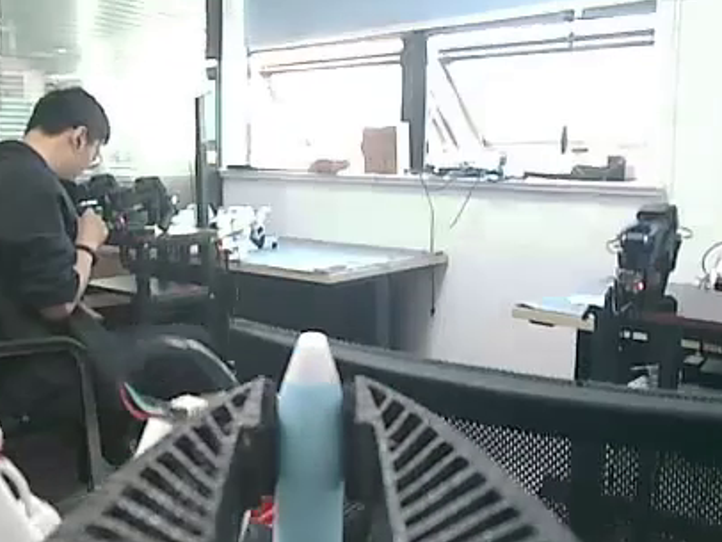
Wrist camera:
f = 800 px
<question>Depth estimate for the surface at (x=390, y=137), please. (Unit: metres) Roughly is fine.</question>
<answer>3.11 metres.</answer>
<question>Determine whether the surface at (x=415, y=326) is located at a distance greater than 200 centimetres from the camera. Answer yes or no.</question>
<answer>Yes.</answer>
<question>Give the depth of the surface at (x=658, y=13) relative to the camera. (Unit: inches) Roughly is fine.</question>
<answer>93 inches.</answer>
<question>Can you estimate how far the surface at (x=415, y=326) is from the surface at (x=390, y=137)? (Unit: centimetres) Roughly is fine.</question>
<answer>74 centimetres.</answer>
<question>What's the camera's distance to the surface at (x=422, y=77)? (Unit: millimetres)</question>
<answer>2986 millimetres.</answer>
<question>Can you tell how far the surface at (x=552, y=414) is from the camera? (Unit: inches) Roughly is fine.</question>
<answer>19 inches.</answer>
